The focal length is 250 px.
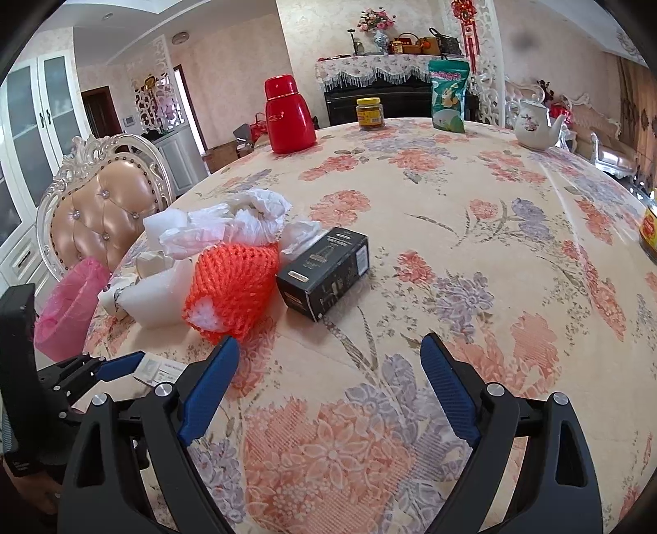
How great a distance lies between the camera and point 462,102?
562mm

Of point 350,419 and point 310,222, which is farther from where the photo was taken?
point 310,222

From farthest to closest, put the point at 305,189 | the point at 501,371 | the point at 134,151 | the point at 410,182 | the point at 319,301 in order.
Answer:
the point at 134,151
the point at 305,189
the point at 410,182
the point at 319,301
the point at 501,371

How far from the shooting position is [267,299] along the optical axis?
0.226 metres

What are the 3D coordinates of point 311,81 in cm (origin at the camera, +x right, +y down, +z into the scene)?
(-20.1, -200.1, 211.0)

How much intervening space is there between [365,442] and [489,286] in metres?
0.175

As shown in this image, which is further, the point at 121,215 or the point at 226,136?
the point at 226,136

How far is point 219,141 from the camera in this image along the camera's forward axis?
140.00 inches

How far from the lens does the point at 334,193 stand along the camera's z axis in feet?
1.316

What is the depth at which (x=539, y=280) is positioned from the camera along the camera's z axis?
7.67 inches

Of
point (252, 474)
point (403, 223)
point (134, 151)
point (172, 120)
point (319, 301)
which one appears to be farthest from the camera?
point (172, 120)

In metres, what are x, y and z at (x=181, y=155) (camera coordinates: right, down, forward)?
(-1.887, -1.470, 2.562)

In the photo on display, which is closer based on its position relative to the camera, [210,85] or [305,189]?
[305,189]

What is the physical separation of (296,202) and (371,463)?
37.4 cm

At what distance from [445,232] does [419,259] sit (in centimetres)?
6.2

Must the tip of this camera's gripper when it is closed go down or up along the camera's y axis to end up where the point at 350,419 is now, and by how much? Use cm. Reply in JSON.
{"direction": "down", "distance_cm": 6.2}

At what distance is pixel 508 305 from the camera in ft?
0.609

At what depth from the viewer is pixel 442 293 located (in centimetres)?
21.4

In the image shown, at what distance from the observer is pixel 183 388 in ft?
0.233

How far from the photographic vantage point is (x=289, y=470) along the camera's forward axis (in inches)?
4.92

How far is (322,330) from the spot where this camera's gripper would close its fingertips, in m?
0.081

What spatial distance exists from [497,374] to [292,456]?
0.511 ft

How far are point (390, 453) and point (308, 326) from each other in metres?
0.125

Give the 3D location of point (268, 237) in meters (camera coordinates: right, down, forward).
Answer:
(-0.063, -0.035, 0.254)

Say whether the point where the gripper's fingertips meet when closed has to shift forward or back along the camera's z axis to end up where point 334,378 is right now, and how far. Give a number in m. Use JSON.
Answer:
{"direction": "forward", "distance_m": 0.045}

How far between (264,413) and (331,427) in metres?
0.050

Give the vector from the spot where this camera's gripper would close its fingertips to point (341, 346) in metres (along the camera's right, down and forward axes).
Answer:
(0.008, 0.022, 0.065)
